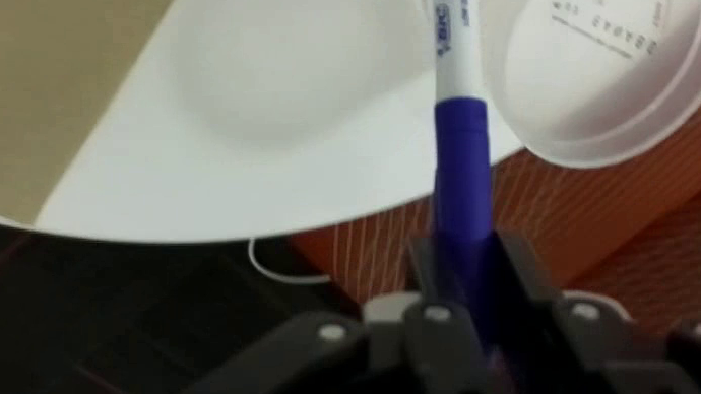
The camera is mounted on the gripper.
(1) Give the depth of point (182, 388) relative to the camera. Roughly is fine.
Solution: 134 cm
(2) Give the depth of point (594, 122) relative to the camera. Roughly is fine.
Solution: 30 cm
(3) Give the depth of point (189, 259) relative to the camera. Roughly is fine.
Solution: 121 cm
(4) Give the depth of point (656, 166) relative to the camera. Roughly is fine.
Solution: 81 cm
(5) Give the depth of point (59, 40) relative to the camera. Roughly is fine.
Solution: 31 cm
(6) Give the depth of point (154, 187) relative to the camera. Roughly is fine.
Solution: 35 cm
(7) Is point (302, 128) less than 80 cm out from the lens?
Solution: yes
